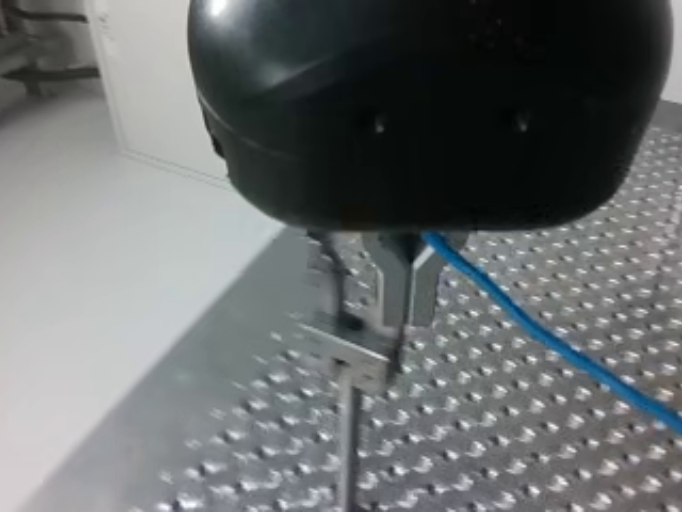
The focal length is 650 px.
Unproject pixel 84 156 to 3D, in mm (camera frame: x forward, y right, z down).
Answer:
(1743, -679, -262)

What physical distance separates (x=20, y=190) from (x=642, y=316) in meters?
1.58

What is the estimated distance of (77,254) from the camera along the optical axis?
4.755 feet

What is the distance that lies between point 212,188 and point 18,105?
731 millimetres

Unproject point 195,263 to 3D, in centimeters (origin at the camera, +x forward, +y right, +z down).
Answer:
(143.7, -32.2, 1.7)

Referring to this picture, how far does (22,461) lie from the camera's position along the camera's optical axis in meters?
1.08

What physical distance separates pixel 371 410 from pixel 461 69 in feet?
0.91

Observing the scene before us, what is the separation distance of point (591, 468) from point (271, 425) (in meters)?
0.16

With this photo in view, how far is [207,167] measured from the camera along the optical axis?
1624mm

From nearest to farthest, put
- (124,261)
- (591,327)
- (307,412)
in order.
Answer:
(307,412) → (591,327) → (124,261)

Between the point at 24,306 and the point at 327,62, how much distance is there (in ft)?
4.65

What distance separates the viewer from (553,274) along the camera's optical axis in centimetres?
42.1

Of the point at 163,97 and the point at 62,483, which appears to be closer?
the point at 62,483

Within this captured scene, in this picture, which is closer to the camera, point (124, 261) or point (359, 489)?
point (359, 489)

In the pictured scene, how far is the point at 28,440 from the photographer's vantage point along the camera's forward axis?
3.629 feet

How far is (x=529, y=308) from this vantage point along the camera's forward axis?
1.299 ft

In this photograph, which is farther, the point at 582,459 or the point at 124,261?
the point at 124,261

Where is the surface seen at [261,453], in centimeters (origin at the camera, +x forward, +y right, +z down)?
(31.4, -3.9, 9.6)

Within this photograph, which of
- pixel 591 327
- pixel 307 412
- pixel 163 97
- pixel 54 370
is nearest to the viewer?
pixel 307 412

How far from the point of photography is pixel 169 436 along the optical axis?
12.61 inches

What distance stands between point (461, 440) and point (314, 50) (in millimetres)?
279

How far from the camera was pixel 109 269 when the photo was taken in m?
1.42

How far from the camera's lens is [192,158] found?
1630 millimetres
